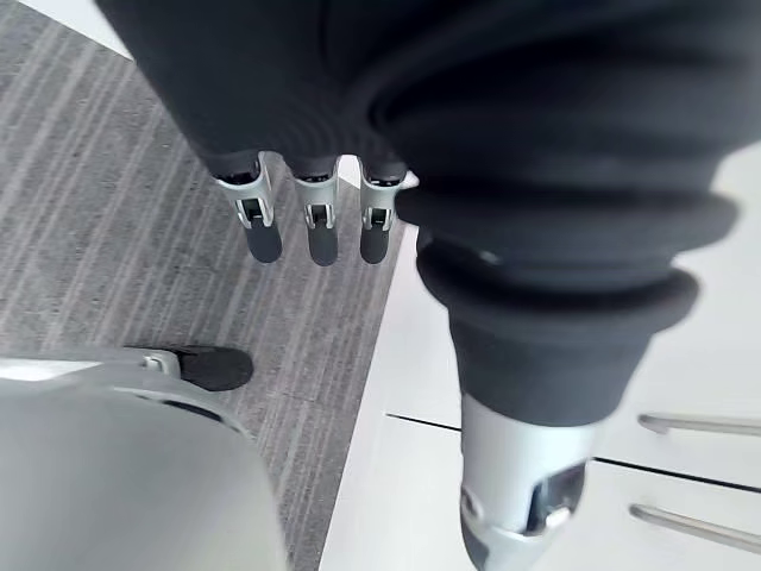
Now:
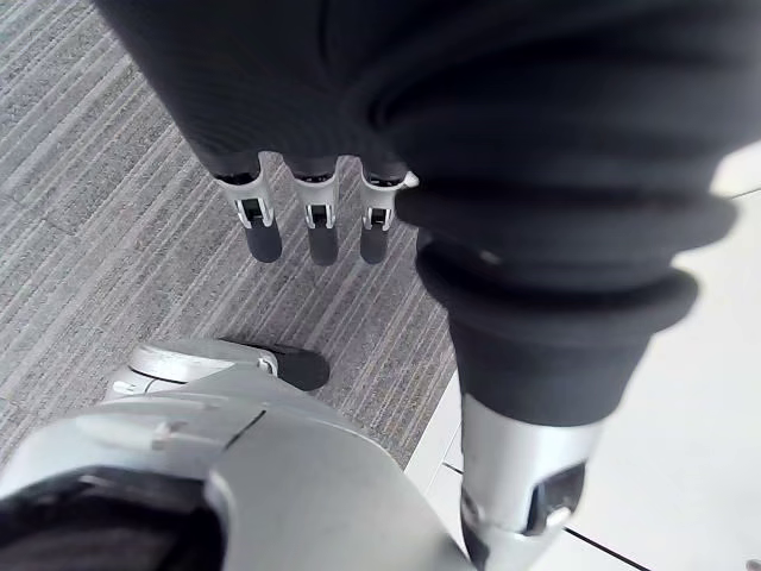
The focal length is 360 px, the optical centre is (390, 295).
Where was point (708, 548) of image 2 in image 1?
hidden
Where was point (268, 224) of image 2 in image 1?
on the gripper
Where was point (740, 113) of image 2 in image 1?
on the gripper
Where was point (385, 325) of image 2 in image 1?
[302, 297]
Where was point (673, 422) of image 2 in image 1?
hidden
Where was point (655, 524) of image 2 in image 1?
hidden
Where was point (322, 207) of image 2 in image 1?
on the gripper
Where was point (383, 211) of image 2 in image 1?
on the gripper
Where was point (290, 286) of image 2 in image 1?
[186, 277]
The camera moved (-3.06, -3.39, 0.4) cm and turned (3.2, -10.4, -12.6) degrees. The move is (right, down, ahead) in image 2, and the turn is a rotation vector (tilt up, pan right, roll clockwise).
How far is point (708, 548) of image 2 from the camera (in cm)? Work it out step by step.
In image 1: hidden, so can't triangulate
Depth ≈ 25.0 cm
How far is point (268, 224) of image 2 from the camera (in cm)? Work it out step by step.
In image 1: it moves with the camera, so can't triangulate
Depth ≈ 17.2 cm
